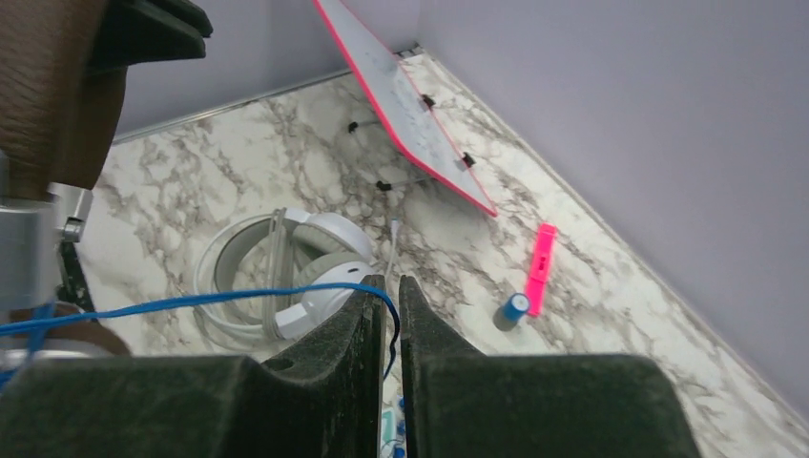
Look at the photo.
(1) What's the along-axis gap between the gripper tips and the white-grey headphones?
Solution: approx. 22.7cm
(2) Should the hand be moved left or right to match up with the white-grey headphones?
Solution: left
